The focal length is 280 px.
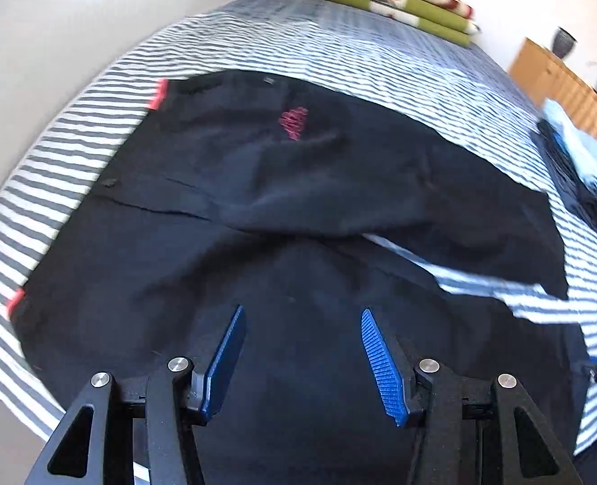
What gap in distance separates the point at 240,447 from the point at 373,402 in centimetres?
12.4

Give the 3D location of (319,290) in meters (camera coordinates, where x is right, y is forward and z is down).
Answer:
(0.020, 0.260, 0.045)

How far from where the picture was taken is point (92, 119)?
1.224 feet

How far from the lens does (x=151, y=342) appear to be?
0.694 ft

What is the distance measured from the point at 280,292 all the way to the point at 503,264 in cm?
31.0

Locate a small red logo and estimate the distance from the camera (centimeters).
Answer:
(293, 123), 36.9 centimeters

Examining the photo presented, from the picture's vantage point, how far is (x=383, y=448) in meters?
0.193

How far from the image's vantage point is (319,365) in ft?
0.754

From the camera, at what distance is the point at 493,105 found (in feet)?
2.087

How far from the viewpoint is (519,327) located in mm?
277

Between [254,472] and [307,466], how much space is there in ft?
0.148

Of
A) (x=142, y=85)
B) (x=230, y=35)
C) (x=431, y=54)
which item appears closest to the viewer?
(x=142, y=85)

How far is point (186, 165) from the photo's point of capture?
0.318m

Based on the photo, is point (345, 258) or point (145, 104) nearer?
point (345, 258)

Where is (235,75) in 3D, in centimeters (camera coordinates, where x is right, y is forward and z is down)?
(-9.9, 37.1, -25.8)

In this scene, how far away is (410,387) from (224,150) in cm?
33.5

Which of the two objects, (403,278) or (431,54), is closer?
(403,278)

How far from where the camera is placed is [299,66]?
522 millimetres
